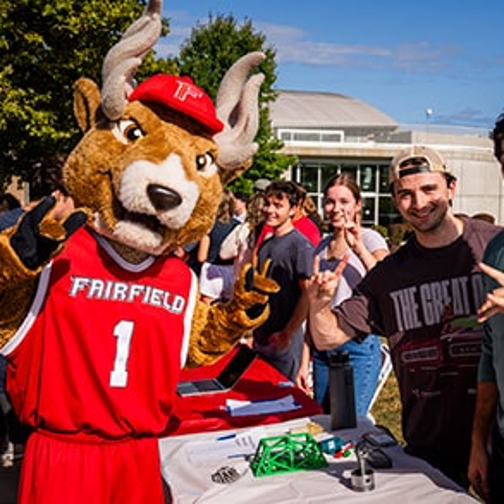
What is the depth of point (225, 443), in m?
3.082
